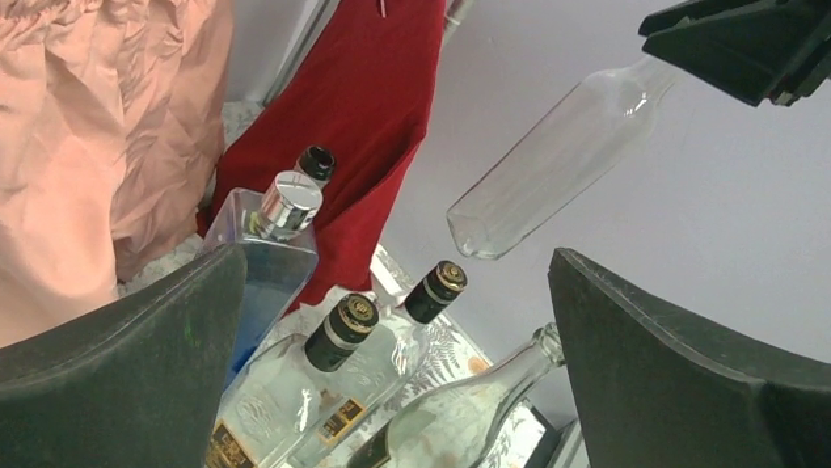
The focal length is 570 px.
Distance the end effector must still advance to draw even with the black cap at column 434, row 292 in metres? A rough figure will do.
0.14 m.
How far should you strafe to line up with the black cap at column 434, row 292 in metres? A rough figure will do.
0.02 m to the right.
